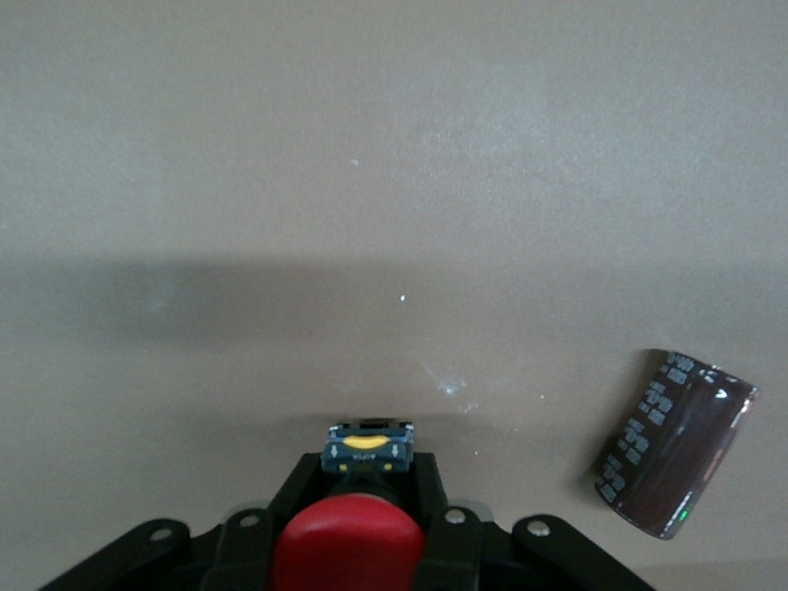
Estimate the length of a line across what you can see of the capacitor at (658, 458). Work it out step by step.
True size ≈ 6.2 cm
Opposite edges: (623, 517), (716, 366)
Size in the image = sqrt((716 - 623)^2 + (517 - 366)^2) = 177 px
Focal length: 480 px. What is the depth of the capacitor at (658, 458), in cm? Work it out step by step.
Depth = focal length * true size / size in the image = 480 * 6.2 / 177 = 16.8 cm
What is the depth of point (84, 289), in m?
0.169
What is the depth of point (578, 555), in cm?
10.0
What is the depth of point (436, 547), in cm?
10.2
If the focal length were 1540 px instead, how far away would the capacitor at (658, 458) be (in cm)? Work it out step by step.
Depth = focal length * true size / size in the image = 1540 * 6.2 / 177 = 53.9 cm
